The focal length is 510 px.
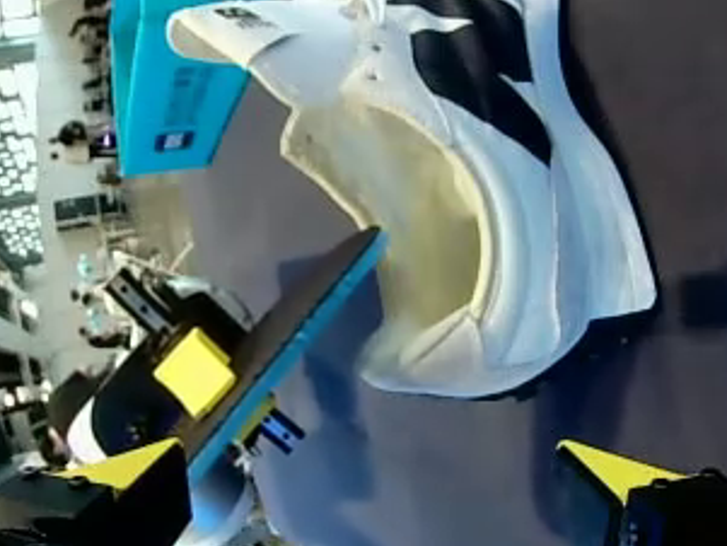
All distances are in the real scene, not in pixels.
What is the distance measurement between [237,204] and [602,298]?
558mm

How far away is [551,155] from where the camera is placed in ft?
0.61

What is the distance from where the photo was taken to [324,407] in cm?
53.8

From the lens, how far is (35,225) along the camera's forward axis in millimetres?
6490

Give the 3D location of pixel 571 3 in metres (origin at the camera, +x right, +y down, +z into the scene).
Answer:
(0.098, -0.127, 0.202)

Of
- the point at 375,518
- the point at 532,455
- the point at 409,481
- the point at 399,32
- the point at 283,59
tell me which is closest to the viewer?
the point at 283,59

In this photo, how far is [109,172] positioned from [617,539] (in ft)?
25.48

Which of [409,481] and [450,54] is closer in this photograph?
[450,54]

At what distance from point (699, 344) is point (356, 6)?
20.6 centimetres

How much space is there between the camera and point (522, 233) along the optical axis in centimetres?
16.8

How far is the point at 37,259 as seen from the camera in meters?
6.54

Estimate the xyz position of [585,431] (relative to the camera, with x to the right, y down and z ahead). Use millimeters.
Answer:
(118, 85, 243)

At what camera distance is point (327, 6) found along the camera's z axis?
19.9 centimetres

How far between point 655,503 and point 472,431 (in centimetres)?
27.4

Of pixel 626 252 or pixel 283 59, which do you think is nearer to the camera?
pixel 283 59

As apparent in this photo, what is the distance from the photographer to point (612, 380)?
0.738ft

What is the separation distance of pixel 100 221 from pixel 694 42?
302.00 inches

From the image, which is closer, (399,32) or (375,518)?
(399,32)

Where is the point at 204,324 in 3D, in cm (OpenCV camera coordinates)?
(-8.7, 2.8, 26.8)

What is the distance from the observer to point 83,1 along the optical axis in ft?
17.98

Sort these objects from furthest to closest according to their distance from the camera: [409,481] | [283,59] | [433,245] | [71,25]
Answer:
1. [71,25]
2. [409,481]
3. [433,245]
4. [283,59]

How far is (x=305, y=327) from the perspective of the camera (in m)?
0.16

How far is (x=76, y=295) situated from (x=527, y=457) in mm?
7697
